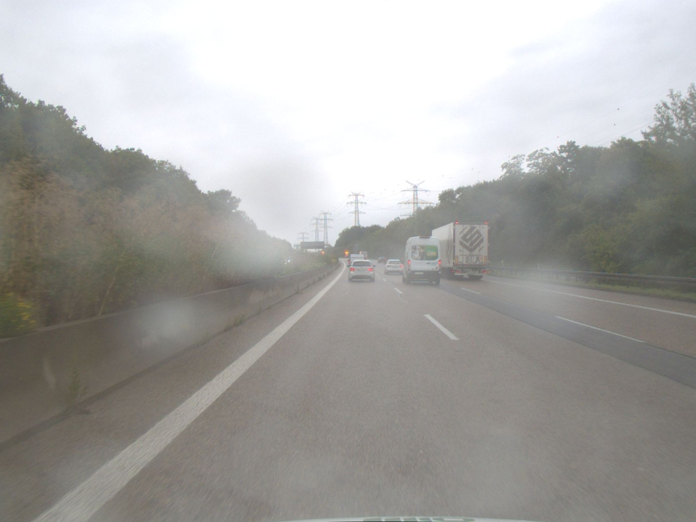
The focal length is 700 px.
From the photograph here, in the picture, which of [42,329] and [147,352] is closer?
[42,329]

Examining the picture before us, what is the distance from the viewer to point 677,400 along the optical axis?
771cm

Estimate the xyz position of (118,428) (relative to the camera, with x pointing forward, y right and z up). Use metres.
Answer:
(6.56, -2.09, -1.46)

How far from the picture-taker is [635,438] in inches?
238

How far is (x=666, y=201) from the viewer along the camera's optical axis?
119 ft

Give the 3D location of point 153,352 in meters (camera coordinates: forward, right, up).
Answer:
(9.85, -2.68, -1.20)

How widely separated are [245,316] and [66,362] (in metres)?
9.18

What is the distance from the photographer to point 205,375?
9.36 meters

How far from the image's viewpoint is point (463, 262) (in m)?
48.7

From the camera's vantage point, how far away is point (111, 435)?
6.27 metres

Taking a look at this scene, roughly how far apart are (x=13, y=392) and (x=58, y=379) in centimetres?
84

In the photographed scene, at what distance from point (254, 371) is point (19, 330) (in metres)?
3.89

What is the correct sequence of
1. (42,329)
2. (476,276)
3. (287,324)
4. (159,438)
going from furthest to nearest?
(476,276), (287,324), (42,329), (159,438)

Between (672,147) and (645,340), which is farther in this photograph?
(672,147)

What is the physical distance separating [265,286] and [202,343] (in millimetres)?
9399

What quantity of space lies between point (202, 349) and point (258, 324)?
4.39 metres

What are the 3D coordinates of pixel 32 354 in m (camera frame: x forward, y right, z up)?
(6.57, -2.87, -0.82)

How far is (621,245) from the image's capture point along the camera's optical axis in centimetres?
4243

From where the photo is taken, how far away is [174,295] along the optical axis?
1208 centimetres

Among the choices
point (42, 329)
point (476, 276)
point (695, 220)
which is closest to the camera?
point (42, 329)

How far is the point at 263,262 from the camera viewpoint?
1996cm

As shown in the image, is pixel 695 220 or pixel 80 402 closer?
pixel 80 402

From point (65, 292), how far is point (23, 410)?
2.35m
